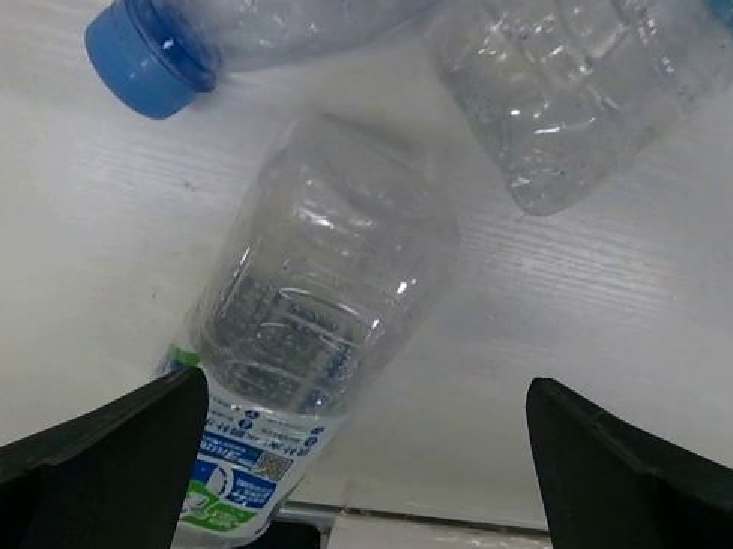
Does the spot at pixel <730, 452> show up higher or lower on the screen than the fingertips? The spot at pixel <730, 452> is lower in the photo.
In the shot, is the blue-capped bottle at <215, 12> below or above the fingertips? In the shot, the blue-capped bottle at <215, 12> is above the fingertips.
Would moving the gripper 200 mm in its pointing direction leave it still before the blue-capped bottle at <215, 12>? no
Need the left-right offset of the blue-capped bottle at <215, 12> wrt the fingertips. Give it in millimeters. My estimate is 47 mm to the left.
